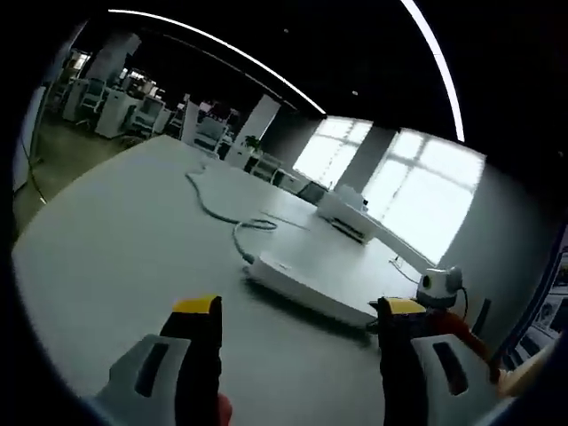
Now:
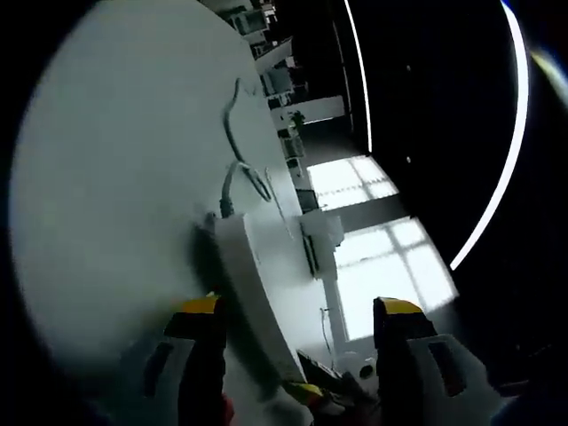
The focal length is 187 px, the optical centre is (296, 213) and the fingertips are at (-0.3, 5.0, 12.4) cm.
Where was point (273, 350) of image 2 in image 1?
[349, 316]
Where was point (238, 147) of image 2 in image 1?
[228, 217]
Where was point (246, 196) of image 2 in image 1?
[256, 240]
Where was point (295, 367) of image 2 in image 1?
[373, 318]
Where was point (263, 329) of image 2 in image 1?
[330, 309]
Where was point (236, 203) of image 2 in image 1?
[252, 251]
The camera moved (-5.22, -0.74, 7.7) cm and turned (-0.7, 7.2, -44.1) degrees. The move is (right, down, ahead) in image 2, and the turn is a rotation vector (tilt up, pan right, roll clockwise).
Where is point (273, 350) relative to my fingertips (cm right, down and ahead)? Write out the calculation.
In image 1: (349, 316)
Lens distortion: too large to triangulate
Depth ≈ 14.2 cm
Right of the camera ≈ -2.2 cm
Down from the camera ≈ 13.0 cm
From the fingertips = (right, down, depth) - fingertips = (-2.2, 13.0, 14.2) - (-0.3, 5.0, 12.4) = (-1.9, 8.0, 1.8) cm
Would the fingertips close on that exact spot? no
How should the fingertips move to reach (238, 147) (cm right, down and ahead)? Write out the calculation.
In image 1: (228, 217)
Lens distortion: too large to triangulate
Depth ≈ 26.9 cm
Right of the camera ≈ -9.1 cm
Down from the camera ≈ -10.2 cm
From the fingertips = (right, down, depth) - fingertips = (-9.1, -10.2, 26.9) - (-0.3, 5.0, 12.4) = (-8.8, -15.2, 14.5) cm
Would the fingertips close on that exact spot? no
